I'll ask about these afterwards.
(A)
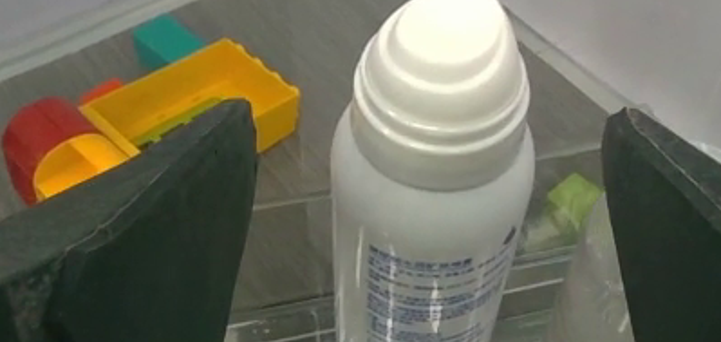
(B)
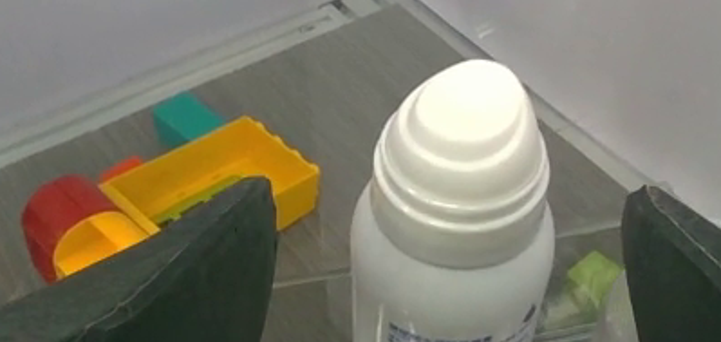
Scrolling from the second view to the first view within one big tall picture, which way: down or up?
down
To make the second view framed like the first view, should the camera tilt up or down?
down
